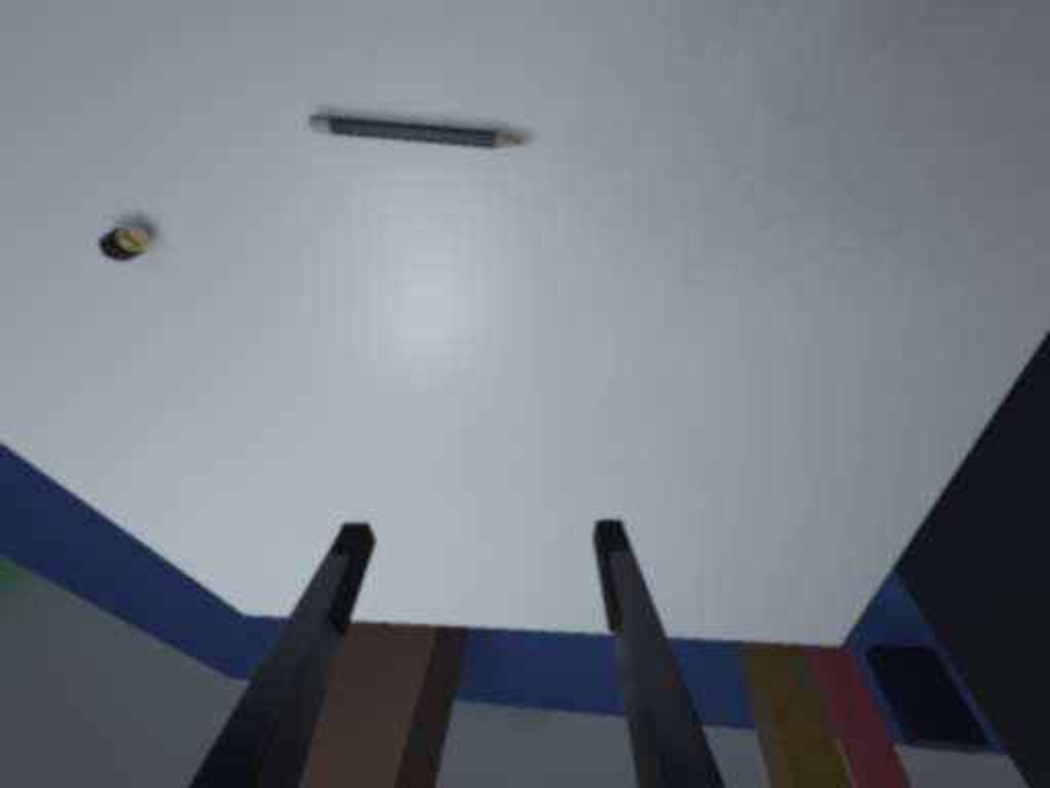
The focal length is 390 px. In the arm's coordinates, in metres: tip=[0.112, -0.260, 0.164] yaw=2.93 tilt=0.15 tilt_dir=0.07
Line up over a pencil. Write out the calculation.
Pencil: at (413, 132)
Going straight down, the gripper lands at: (545, 267)
Offset right in the picture: about -0.079 m
Offset up in the picture: about 0.080 m
Picture right, in the arm's axes = (cos(yaw), sin(yaw)) = (cos(2.93), sin(2.93)) = (-0.978, 0.210)
Picture up, in the arm's axes = (-sin(yaw), cos(yaw)) = (-0.210, -0.978)
Move = offset right * picture right + offset up * picture up = -0.079 * (-0.978, 0.210) + 0.080 * (-0.210, -0.978) = (0.060, -0.095) m
New position = tip + move = (0.112, -0.260) + (0.060, -0.095) = (0.172, -0.355) m
Length of the move = sqrt(0.060^2 + (-0.095)^2) = 0.112 m
Already lined up (within 0.02 m)? 0.112 >= 0.02, so no
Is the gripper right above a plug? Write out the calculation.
Plug: at (124, 243)
Going straight down, the gripper lands at: (545, 267)
Offset right in the picture: about -0.307 m
Offset up in the picture: about 0.012 m
Picture right, in the arm's axes = (cos(yaw), sin(yaw)) = (cos(2.93), sin(2.93)) = (-0.978, 0.210)
Picture up, in the arm's axes = (-sin(yaw), cos(yaw)) = (-0.210, -0.978)
Move = offset right * picture right + offset up * picture up = -0.307 * (-0.978, 0.210) + 0.012 * (-0.210, -0.978) = (0.298, -0.076) m
New position = tip + move = (0.112, -0.260) + (0.298, -0.076) = (0.410, -0.336) m
Length of the move = sqrt(0.298^2 + (-0.076)^2) = 0.308 m
Lined up (within 0.02 m)? 0.308 >= 0.02, so no
